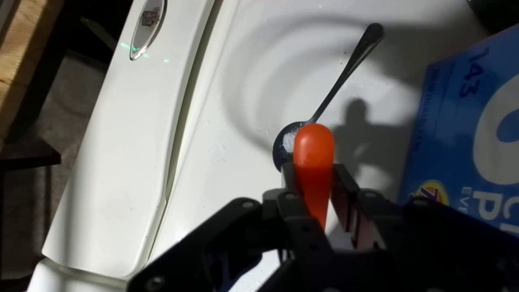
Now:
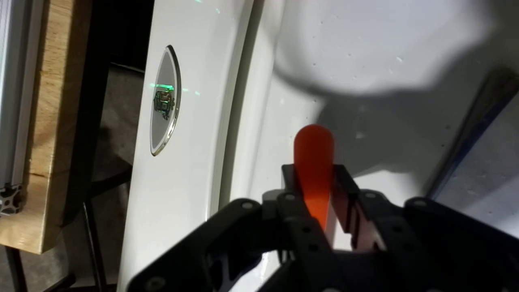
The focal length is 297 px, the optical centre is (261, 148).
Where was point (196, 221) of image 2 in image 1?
[166, 100]
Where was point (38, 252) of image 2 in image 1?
out of view
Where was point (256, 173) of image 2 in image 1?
[219, 64]
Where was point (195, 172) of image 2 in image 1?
[170, 64]
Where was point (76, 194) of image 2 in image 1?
[25, 115]
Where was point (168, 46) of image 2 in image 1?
out of view
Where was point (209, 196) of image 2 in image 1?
[180, 80]
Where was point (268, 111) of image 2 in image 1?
[234, 22]
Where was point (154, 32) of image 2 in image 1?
out of view
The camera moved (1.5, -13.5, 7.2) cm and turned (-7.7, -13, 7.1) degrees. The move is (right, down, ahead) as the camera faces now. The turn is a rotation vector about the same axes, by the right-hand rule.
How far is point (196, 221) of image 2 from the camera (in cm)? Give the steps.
Match in image 1: (166, 100)
Lens distortion: small
Corrected for the turn = (166, 100) rotated by (7.7, 13, -7.1) degrees = (227, 69)
Parallax in y = 69 - 221 = -152 px
Pixels from centre = 69 - 148 = -79 px
Depth = (focal length · move down - pixels from centre · move ahead) / parallax = (297 · (-13.5) - (-79) · 7.2) / (-152) = (-4009.5 - (-568.8)) / (-152) = -3440.7 / (-152) = 22.6 cm
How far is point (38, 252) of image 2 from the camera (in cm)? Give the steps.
Match in image 1: out of view, so can't triangulate
Depth ≈ 36.7 cm
